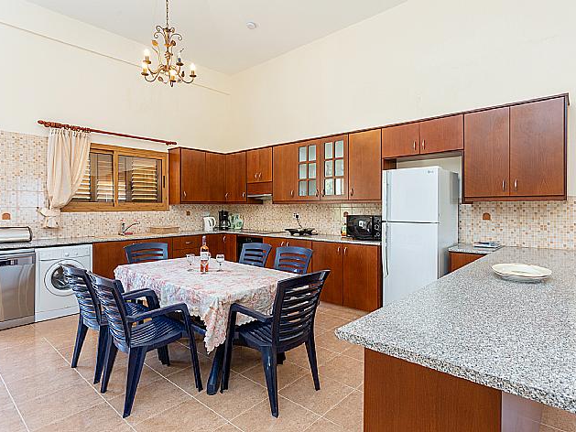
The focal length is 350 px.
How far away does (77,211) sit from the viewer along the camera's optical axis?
486cm

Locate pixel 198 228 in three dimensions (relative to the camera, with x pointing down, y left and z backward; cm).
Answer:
(22, 161, -636)

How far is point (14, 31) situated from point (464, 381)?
18.8 feet

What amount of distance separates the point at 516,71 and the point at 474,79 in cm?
39

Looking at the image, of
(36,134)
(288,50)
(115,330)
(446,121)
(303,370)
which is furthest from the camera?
(288,50)

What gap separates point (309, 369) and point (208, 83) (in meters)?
5.35

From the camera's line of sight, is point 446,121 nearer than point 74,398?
No

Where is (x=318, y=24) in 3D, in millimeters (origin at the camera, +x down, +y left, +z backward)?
(-2664, -420, -4914)

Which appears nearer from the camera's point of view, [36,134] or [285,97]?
[36,134]

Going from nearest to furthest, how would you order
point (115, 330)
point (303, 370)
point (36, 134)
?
point (115, 330) → point (303, 370) → point (36, 134)

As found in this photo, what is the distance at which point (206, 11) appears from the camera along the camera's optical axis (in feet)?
15.0

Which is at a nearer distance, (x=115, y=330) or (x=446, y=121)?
(x=115, y=330)

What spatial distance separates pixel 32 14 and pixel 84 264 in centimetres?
317

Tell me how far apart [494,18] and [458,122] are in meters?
1.20

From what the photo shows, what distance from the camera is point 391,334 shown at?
116cm

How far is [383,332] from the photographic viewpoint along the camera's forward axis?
1.17m

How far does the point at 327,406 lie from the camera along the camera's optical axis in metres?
2.30

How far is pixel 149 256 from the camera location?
3.93 metres

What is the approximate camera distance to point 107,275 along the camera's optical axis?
4548mm

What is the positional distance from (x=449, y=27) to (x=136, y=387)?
4694 mm

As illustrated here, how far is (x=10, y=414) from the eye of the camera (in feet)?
7.31

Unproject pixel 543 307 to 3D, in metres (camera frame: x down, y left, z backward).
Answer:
(0.38, -1.06, -1.47)

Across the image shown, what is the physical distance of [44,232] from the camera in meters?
4.54
